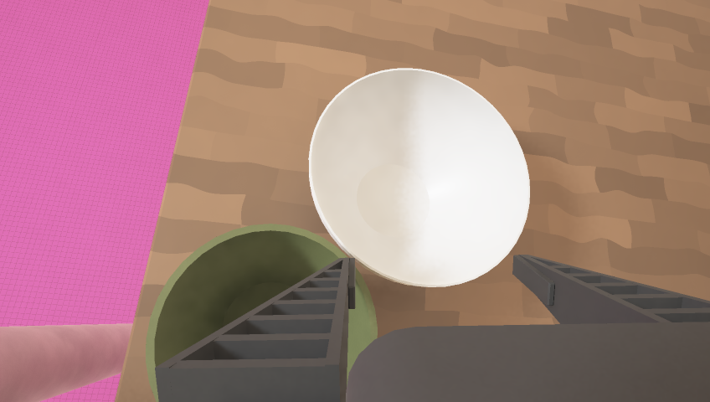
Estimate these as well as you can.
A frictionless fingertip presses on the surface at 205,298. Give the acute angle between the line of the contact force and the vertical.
Around 82 deg

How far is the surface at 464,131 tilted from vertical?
Around 28 deg

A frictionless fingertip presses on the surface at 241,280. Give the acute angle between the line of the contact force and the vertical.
Around 82 deg

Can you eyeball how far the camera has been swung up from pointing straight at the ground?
Around 20 deg

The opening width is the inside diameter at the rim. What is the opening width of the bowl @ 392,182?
Around 13.3 cm

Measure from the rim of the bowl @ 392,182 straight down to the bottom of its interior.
Around 6.3 cm

